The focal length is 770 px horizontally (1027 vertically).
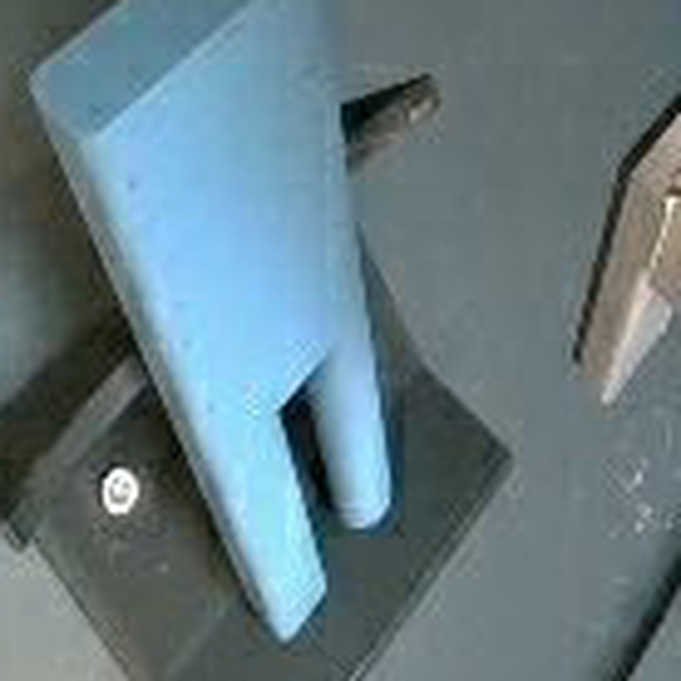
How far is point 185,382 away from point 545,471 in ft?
0.643

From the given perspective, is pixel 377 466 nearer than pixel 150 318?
No

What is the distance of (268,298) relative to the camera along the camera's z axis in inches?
6.30

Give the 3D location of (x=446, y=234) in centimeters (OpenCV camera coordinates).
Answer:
(3.9, -2.9, 28.1)

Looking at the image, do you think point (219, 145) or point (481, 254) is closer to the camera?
point (219, 145)

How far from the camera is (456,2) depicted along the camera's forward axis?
27.8 cm

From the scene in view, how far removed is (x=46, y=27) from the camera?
8.39 inches

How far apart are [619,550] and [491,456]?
0.117 metres

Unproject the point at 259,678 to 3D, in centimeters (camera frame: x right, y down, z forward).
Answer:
(-2.3, 7.4, 22.9)

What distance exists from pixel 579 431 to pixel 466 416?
0.272 feet

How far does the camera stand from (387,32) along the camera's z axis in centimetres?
26.4

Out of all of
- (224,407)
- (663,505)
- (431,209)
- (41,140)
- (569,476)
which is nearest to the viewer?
(224,407)

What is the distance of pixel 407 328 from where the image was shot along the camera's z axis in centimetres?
27.4

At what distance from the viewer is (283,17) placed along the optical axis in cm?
13.2

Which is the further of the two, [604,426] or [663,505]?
[663,505]

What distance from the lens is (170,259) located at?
0.136 meters

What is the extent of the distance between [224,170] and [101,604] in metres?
0.123

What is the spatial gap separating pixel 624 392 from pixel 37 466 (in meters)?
0.255

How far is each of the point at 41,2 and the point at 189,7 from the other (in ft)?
0.352

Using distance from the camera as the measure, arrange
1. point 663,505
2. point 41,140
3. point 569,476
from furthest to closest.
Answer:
1. point 663,505
2. point 569,476
3. point 41,140

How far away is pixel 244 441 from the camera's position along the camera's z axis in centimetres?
17.4

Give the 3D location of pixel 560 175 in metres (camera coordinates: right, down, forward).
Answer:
(0.089, -0.051, 0.306)

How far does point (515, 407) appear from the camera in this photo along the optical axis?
301 millimetres
